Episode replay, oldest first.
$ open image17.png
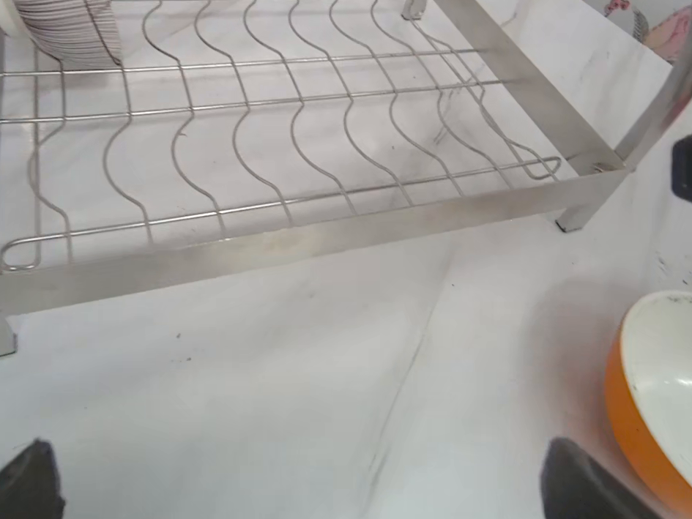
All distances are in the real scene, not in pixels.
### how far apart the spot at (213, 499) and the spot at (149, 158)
About 20.1 centimeters apart.

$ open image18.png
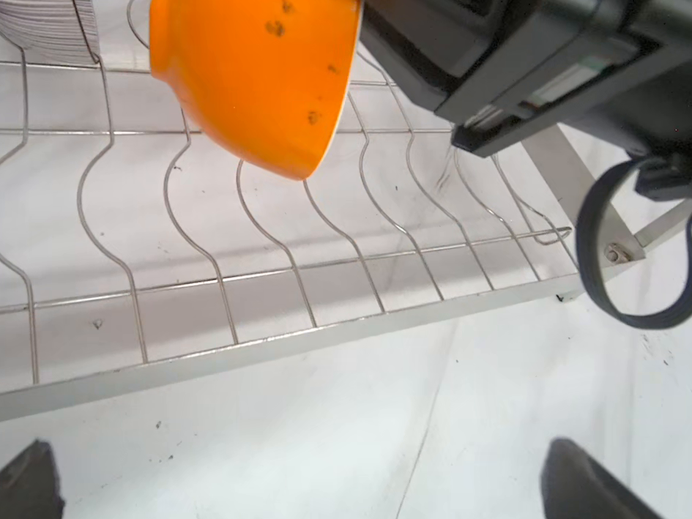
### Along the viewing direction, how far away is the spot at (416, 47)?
About 13.3 centimeters from the camera.

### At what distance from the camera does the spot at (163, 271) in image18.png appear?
The depth is 25.5 centimeters.

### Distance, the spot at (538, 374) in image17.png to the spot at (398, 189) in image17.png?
Straight line: 14.2 centimeters.

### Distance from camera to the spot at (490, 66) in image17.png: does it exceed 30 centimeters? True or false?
true

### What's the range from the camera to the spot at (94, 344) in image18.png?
It's 22.6 centimeters away.

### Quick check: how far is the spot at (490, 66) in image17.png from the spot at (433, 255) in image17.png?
It comes to 17.0 centimeters.

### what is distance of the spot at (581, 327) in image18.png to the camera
It's 37.2 centimeters away.

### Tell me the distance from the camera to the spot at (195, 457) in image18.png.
Its depth is about 22.6 centimeters.

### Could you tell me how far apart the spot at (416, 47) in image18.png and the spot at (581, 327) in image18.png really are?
Looks like 29.5 centimeters.

